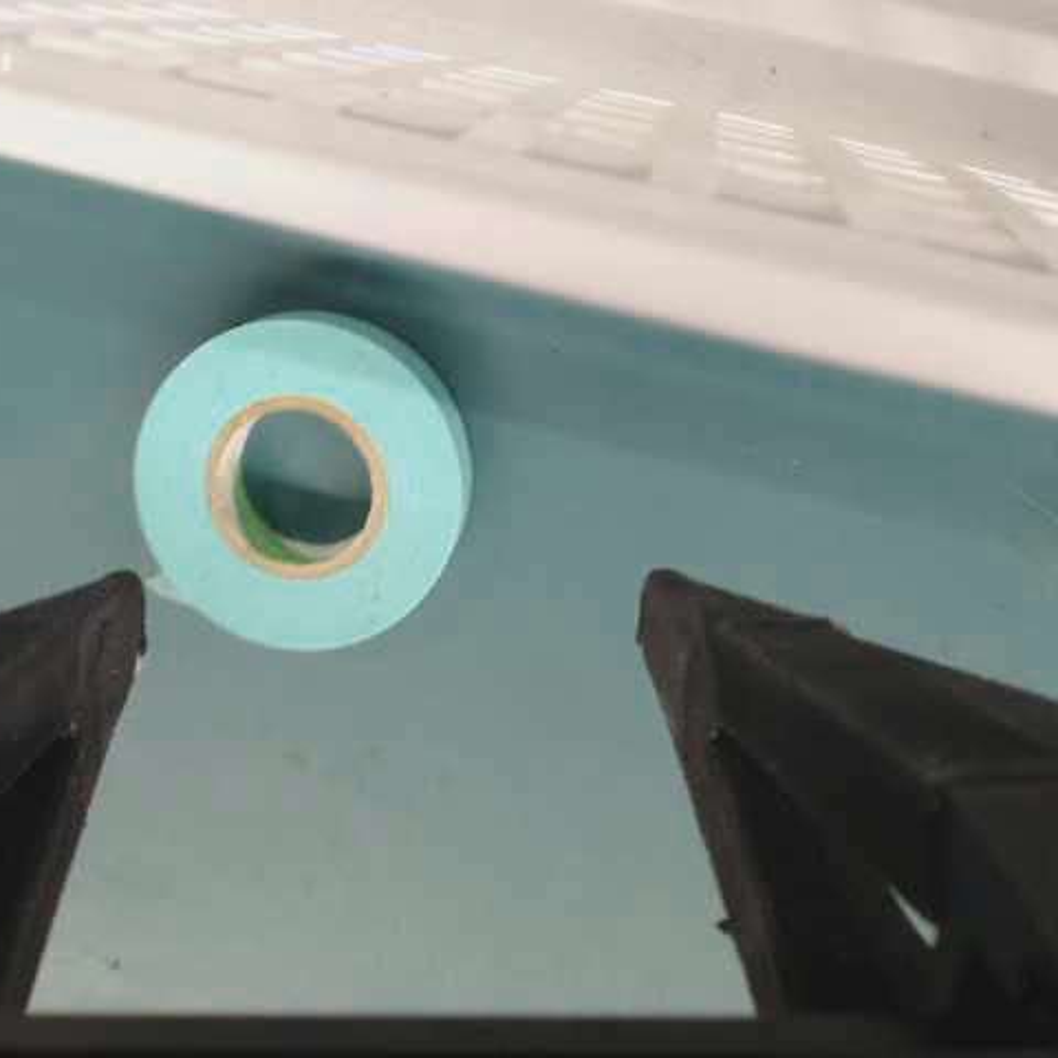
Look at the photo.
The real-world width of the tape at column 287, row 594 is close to 2.1 in.
